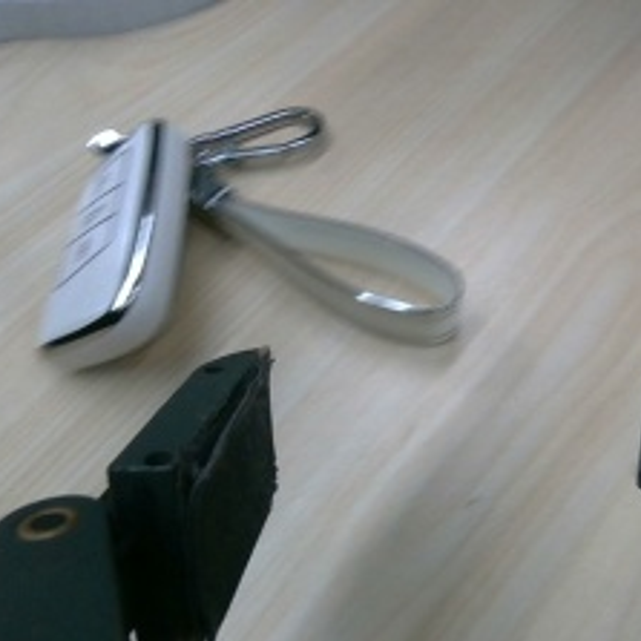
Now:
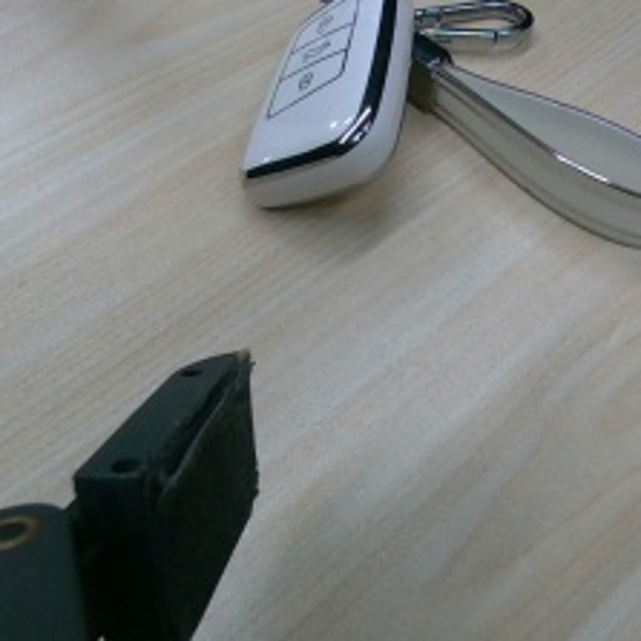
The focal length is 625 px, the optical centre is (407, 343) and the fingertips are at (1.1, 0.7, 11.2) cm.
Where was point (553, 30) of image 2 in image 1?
[348, 127]
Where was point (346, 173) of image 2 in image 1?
[129, 337]
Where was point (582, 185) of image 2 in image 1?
[362, 302]
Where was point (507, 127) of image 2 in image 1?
[286, 260]
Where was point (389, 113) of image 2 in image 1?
[158, 272]
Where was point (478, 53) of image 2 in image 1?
[275, 165]
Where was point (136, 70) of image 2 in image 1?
out of view
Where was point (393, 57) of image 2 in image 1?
[160, 215]
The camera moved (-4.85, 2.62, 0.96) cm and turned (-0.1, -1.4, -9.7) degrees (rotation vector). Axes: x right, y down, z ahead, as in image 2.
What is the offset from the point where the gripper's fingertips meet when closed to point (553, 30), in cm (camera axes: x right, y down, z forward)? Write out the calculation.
In image 1: (348, 127)
Lens distortion: small
Corrected for the turn = (348, 127) rotated by (0.1, 1.4, 9.7) degrees = (401, 120)
Parallax in x = 401 − 553 = -152 px
Pixels from centre = 401 − 407 = -6 px
Depth = (focal length × move right − pixels from centre × move ahead) ÷ parallax = (625 × (-4.85) − (-6) × 0.96) ÷ (-152) = (-3031.25 − (-5.76)) ÷ (-152) = -3025.49 ÷ (-152) = 19.9 cm
Right of the camera = (x − centre x) × depth ÷ focal length = (553 − 407) × 19.9 ÷ 625 = 4.6 cm
Down from the camera = (y − centre y) × depth ÷ focal length = (30 − 343) × 19.9 ÷ 625 = -10.0 cm
Offset = (right, down, depth) − fingertips = (4.6, -10.0, 19.9) − (1.1, 0.7, 11.2) = (3.5, -10.7, 8.7) cm
Between the fingers? no
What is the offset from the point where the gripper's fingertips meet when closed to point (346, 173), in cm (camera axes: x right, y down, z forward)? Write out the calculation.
In image 1: (129, 337)
Lens distortion: small
Corrected for the turn = (129, 337) rotated by (0.1, 1.4, 9.7) degrees = (152, 291)
Parallax in x = 152 − 346 = -194 px
Pixels from centre = 152 − 407 = -255 px
Depth = (focal length × move right − pixels from centre × move ahead) ÷ parallax = (625 × (-4.85) − (-255) × 0.96) ÷ (-194) = (-3031.25 − (-244.8)) ÷ (-194) = -2786.45 ÷ (-194) = 14.4 cm
Right of the camera = (x − centre x) × depth ÷ focal length = (346 − 407) × 14.4 ÷ 625 = -1.4 cm
Down from the camera = (y − centre y) × depth ÷ focal length = (173 − 343) × 14.4 ÷ 625 = -3.9 cm
Offset = (right, down, depth) − fingertips = (-1.4, -3.9, 14.4) − (1.1, 0.7, 11.2) = (-2.5, -4.6, 3.2) cm
Between the fingers? no
